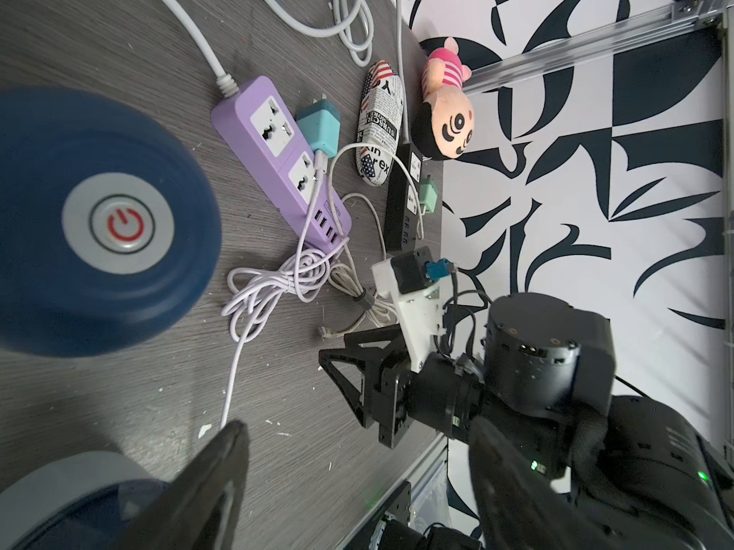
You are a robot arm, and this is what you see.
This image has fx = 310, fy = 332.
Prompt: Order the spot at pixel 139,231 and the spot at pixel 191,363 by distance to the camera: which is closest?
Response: spot at pixel 139,231

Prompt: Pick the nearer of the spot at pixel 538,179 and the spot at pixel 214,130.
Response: spot at pixel 214,130

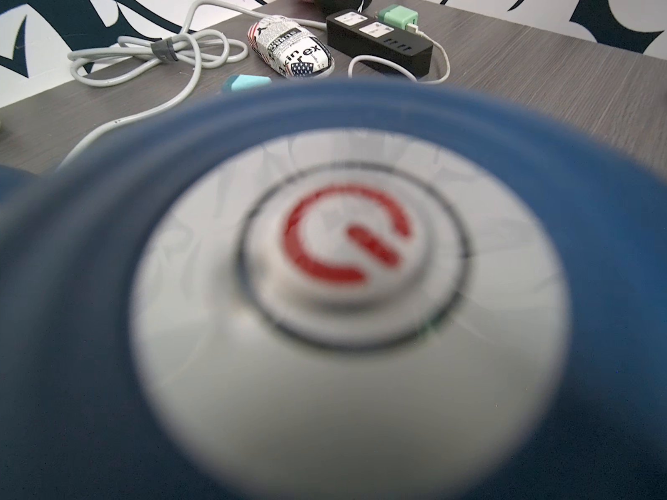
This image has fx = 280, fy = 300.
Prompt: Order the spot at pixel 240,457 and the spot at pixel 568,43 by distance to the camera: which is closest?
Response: spot at pixel 240,457

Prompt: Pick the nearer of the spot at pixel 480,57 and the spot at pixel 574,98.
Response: spot at pixel 574,98

